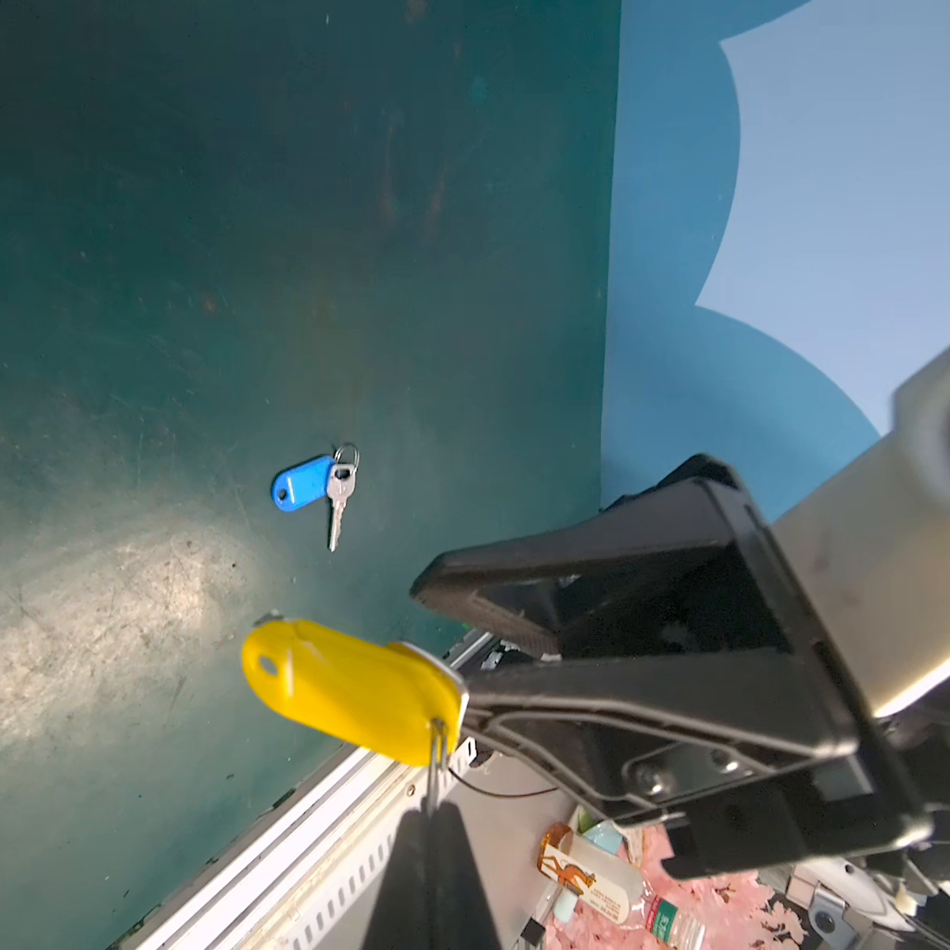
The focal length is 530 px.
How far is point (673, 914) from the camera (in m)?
0.669
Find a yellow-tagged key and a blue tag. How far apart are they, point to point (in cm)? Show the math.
Yellow-tagged key: pixel (372, 694), depth: about 11.0 cm
Blue tag: pixel (298, 489), depth: about 31.2 cm
Gap in the image plane: about 8.3 cm
Depth gap = 31.2 - 11.0 = 20.2 cm
Distance = sqrt(gap in the image plane^2 + depth gap^2) = sqrt(8.3^2 + 20.2^2) = 21.8 cm
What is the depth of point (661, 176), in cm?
54.1
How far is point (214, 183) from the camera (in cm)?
24.3
